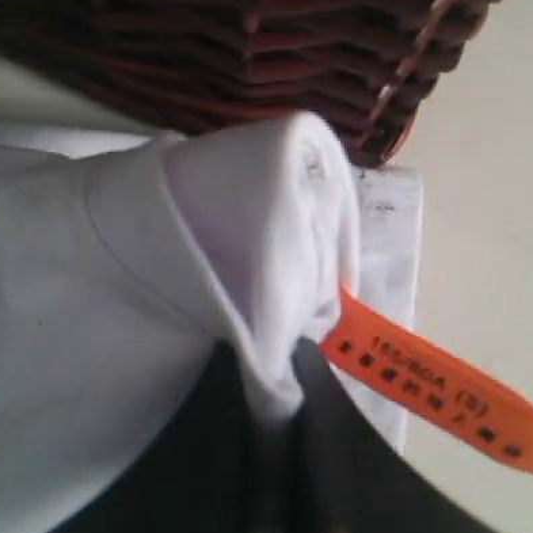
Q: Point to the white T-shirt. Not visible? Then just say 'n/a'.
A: x=266, y=242
